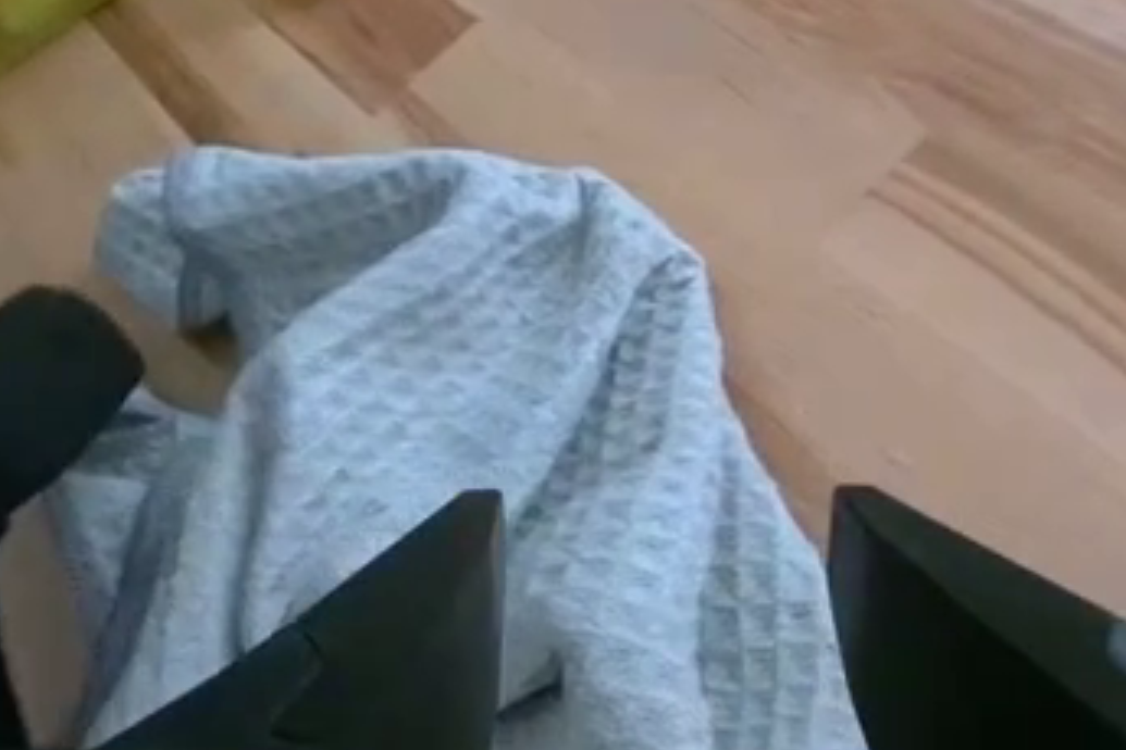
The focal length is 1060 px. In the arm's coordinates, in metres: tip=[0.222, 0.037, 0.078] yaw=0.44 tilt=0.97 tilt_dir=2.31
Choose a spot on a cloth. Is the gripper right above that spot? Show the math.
Cloth: pixel (461, 298)
Going straight down, the gripper lands at: (846, 722)
Gap right in the image ~ -0.063 m
Gap up in the image ~ 0.086 m
Image right, in the arm's axes = (cos(yaw), sin(yaw)) = (cos(0.44), sin(0.44)) = (0.905, 0.426)
Image up, in the arm's axes = (-sin(yaw), cos(yaw)) = (-0.426, 0.905)
Move = gap right * image right + gap up * image up = -0.063 * (0.905, 0.426) + 0.086 * (-0.426, 0.905) = (-0.094, 0.051) m
New position = tip + move = (0.222, 0.037) + (-0.094, 0.051) = (0.128, 0.088) m
Distance to move = sqrt((-0.094)**2 + 0.051**2) = 0.107 m
Lined up (within 0.02 m)? 0.107 >= 0.02, so no
